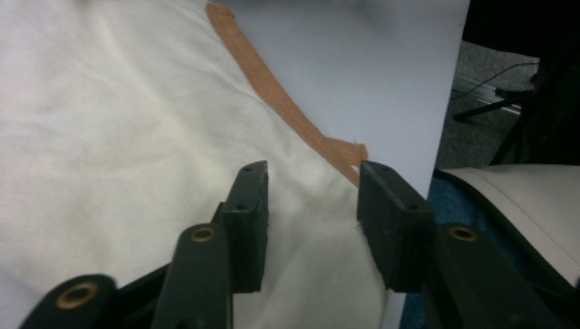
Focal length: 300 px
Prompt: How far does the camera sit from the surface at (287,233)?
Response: 10 centimetres

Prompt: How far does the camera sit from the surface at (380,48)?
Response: 18 centimetres

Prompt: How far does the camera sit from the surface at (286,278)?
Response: 9 centimetres

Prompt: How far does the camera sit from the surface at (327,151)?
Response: 13 centimetres

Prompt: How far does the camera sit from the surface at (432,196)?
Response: 20 centimetres

